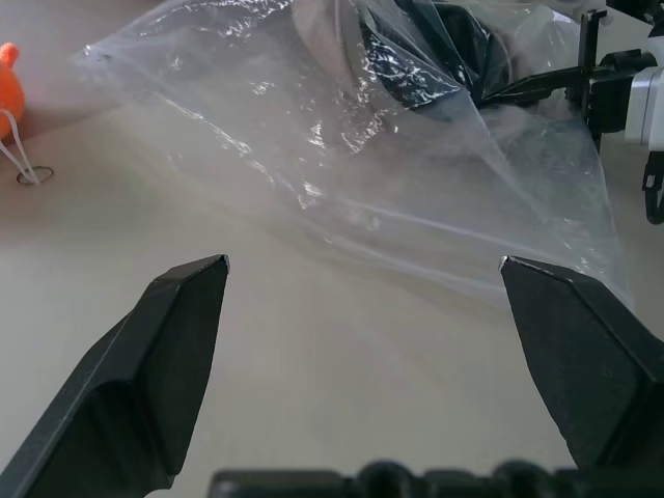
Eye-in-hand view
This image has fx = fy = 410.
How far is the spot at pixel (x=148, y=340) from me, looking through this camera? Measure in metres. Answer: ~0.063 metres
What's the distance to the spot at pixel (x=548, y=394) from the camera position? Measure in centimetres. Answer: ~8.1 centimetres
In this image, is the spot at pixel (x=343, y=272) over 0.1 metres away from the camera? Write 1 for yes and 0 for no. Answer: 1
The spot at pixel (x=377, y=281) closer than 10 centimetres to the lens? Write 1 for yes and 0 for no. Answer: 0
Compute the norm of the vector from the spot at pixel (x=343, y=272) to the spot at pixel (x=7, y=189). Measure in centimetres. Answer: ~18.3 centimetres
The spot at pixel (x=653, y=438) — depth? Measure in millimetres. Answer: ~61 millimetres
